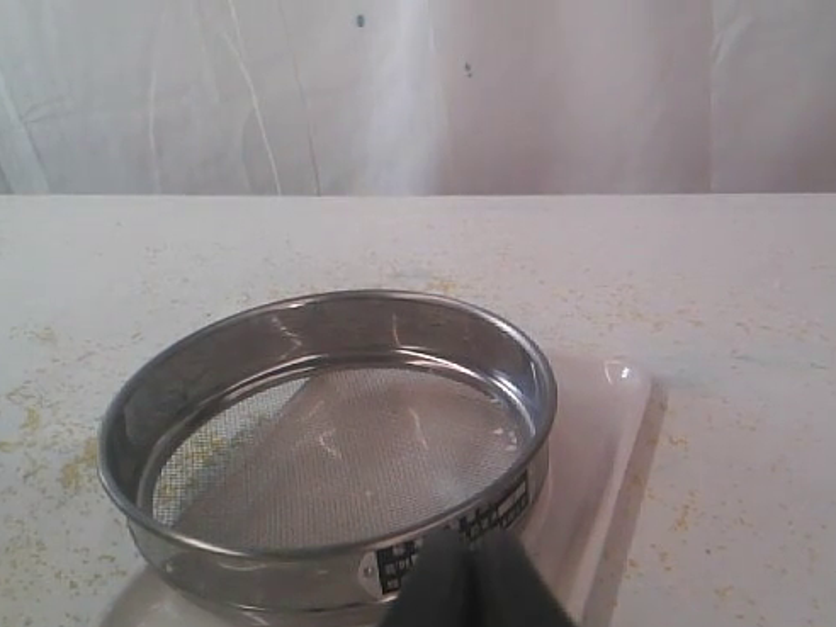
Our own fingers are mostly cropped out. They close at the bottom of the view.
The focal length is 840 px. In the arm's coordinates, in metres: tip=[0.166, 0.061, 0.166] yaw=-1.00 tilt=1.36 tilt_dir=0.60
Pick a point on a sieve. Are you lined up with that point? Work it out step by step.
Sieve: at (321, 573)
Where the gripper would land if lowered vertically: below the image
Error right in the image ≈ -0.061 m
Error up in the image ≈ 0.138 m
Image right, in the arm's axes = (cos(yaw), sin(yaw)) = (cos(-1.00), sin(-1.00)) = (0.540, -0.841)
Image up, in the arm's axes = (-sin(yaw), cos(yaw)) = (0.841, 0.540)
Move = error right × image right + error up × image up = -0.061 × (0.540, -0.841) + 0.138 × (0.841, 0.540) = (0.083, 0.126) m
Target = tip + move = (0.166, 0.061) + (0.083, 0.126) = (0.249, 0.187) m
Length of the move = √(0.083² + 0.126²) = 0.151 m
Lined up (within 0.02 m)? 0.151 ≥ 0.02, so no
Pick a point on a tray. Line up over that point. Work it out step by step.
Tray: at (600, 440)
Where the gripper would land if lowered vertically: below the image
Error right in the image ≈ 0.059 m
Error up in the image ≈ 0.258 m
Image right, in the arm's axes = (cos(yaw), sin(yaw)) = (cos(-1.00), sin(-1.00)) = (0.540, -0.841)
Image up, in the arm's axes = (-sin(yaw), cos(yaw)) = (0.841, 0.540)
Move = error right × image right + error up × image up = 0.059 × (0.540, -0.841) + 0.258 × (0.841, 0.540) = (0.249, 0.090) m
Target = tip + move = (0.166, 0.061) + (0.249, 0.090) = (0.415, 0.151) m
Length of the move = √(0.249² + 0.090²) = 0.265 m
Lined up already (within 0.02 m)? 0.265 ≥ 0.02, so no
